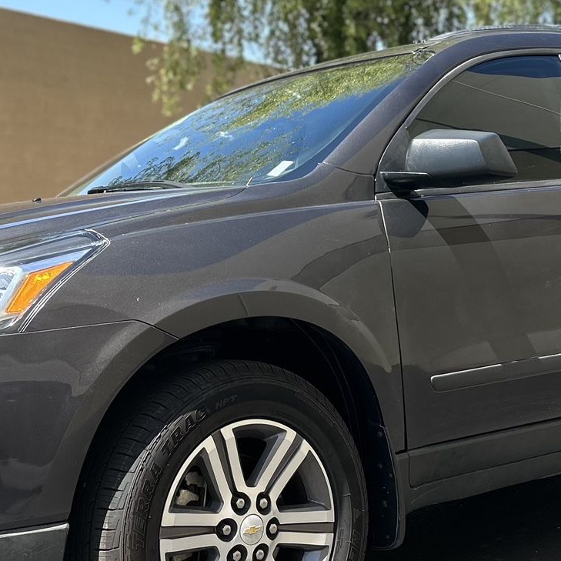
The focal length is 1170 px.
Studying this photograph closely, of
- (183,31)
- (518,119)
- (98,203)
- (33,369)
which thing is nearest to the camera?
(33,369)

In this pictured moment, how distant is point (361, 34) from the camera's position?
651 inches

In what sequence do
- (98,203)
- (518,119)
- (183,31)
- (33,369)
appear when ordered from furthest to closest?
1. (183,31)
2. (518,119)
3. (98,203)
4. (33,369)

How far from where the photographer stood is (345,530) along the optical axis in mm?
3234

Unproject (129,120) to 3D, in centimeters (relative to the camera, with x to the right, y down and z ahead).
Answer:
(-307, -326, 2373)

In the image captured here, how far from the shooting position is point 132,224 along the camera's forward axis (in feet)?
9.84

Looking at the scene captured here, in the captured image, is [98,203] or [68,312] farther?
[98,203]

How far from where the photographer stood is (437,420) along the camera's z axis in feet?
11.3

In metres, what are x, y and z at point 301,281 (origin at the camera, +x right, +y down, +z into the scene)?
(0.06, 0.00, 3.15)

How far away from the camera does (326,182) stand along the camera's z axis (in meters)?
3.35

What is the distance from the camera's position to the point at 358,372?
3.31 m

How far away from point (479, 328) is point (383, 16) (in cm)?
1362

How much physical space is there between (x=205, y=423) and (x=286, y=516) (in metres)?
0.38

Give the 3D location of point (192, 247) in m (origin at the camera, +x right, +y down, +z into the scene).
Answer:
(-0.23, -0.09, 3.01)

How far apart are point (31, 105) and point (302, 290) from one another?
19.5 meters

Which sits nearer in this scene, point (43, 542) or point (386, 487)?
point (43, 542)

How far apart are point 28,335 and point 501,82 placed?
6.55 feet

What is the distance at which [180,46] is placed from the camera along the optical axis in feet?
59.1

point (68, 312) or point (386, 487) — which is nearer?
point (68, 312)

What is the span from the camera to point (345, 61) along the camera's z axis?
4.33 metres

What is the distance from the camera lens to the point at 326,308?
3180mm

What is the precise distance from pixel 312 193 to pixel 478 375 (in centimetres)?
76

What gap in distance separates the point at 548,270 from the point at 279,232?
1.03 metres
